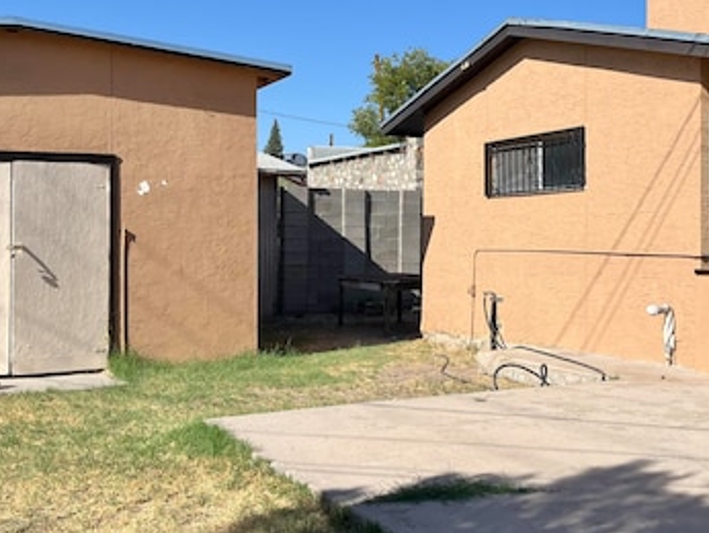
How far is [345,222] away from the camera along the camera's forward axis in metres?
17.2

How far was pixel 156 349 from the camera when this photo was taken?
10532 mm

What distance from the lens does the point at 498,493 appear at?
493cm

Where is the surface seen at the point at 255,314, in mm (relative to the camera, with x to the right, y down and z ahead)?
(-1140, 550, 11170)

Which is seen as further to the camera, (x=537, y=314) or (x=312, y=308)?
(x=312, y=308)

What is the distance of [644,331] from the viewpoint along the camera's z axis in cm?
954

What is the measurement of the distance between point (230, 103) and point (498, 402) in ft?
16.8

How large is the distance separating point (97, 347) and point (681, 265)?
19.7 feet

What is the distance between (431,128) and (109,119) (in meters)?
4.91

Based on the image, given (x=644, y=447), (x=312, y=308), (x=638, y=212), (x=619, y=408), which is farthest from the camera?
(x=312, y=308)

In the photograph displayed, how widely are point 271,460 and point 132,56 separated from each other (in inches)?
236

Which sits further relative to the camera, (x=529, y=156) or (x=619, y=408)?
(x=529, y=156)

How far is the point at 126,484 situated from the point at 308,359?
5333 millimetres

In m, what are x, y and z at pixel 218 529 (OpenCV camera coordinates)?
(-0.66, 1.29, 4.82)

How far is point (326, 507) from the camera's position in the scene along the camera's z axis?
486cm

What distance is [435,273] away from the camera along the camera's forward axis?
1347cm

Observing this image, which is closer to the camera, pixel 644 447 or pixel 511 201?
pixel 644 447

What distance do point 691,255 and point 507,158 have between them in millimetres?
3480

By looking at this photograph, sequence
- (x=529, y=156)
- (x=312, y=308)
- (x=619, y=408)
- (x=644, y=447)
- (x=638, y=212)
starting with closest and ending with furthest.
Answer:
(x=644, y=447) → (x=619, y=408) → (x=638, y=212) → (x=529, y=156) → (x=312, y=308)

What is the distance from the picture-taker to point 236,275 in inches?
432

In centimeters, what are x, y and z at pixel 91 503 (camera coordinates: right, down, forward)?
(-143, 129, 540)

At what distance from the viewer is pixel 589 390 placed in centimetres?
806

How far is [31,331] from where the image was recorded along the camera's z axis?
9.92 metres
